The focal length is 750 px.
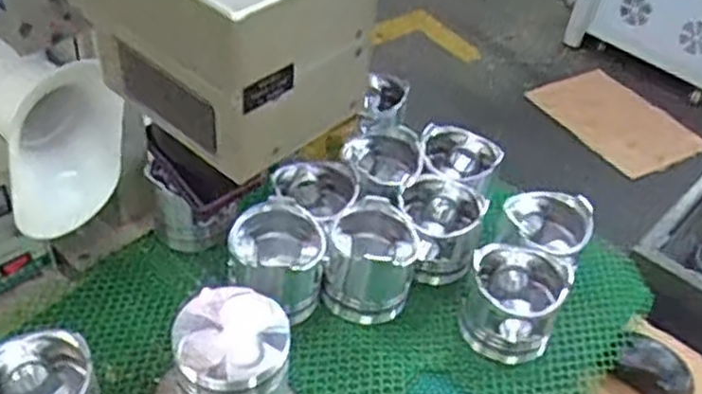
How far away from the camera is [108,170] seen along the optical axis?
71.9 cm

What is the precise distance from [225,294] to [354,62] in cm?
28.0

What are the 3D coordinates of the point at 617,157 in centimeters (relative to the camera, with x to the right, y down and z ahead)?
(88.4, -13.1, 247.5)

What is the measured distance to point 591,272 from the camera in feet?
2.672

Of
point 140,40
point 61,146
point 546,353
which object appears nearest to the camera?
point 140,40

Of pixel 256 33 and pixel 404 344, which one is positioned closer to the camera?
pixel 256 33

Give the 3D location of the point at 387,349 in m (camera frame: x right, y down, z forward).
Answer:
(0.036, 0.148, 0.721)

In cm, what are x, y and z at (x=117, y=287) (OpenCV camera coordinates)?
(-23.6, 9.1, 75.2)

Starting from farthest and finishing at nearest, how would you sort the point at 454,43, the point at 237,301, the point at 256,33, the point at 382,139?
the point at 454,43, the point at 382,139, the point at 237,301, the point at 256,33

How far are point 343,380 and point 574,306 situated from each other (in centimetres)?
26.8

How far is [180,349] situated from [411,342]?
0.251 m

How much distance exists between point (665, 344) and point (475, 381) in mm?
262

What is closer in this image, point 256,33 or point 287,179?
point 256,33

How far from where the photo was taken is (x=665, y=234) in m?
1.045

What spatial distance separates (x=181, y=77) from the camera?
35.6 centimetres

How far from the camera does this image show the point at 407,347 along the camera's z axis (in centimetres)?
72.9

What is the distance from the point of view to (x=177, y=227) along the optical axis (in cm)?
78.3

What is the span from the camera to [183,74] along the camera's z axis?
1.162 feet

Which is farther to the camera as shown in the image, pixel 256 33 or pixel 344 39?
pixel 344 39

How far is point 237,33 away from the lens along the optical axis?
314 mm

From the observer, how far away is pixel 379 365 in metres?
0.705

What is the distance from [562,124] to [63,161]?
2248 mm

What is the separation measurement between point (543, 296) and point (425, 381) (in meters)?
0.153
